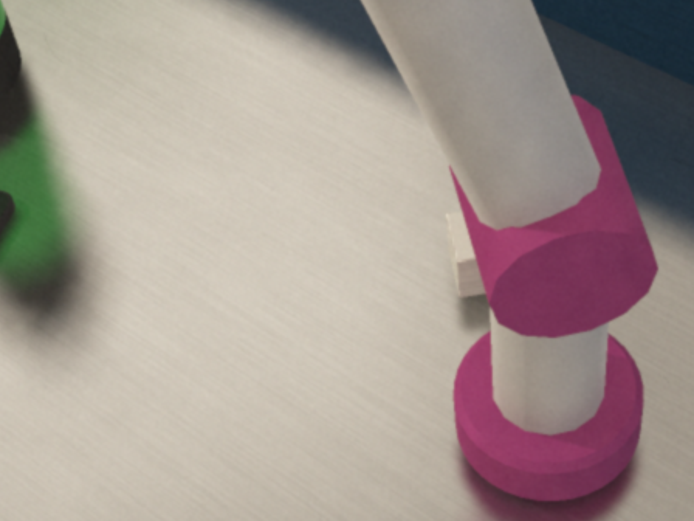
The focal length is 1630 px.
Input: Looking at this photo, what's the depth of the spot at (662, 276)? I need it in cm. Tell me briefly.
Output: It's about 89.1 centimeters away.
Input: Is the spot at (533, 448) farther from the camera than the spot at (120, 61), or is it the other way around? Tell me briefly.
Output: The spot at (120, 61), it's more distant.
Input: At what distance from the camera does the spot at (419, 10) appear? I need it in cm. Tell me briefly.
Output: It's 56.0 centimeters away.
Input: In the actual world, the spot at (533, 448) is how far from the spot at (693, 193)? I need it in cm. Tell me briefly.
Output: Estimated: 21.2 centimeters.
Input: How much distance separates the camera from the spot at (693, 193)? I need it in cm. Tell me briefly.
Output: Roughly 92.4 centimeters from the viewpoint.
